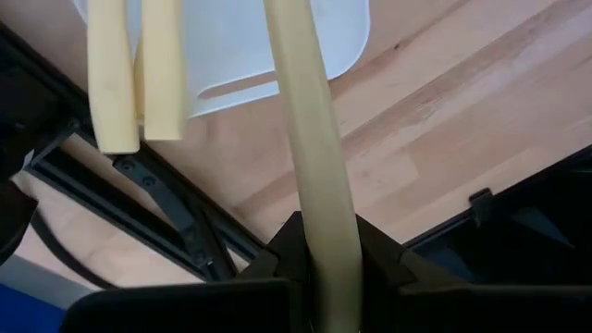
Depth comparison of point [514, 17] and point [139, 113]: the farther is point [514, 17].
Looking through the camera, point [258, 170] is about 11 inches away.
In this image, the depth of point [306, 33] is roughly 3 inches.
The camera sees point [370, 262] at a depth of 3 inches.
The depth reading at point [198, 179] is 11 inches.
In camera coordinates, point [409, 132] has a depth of 11 inches.
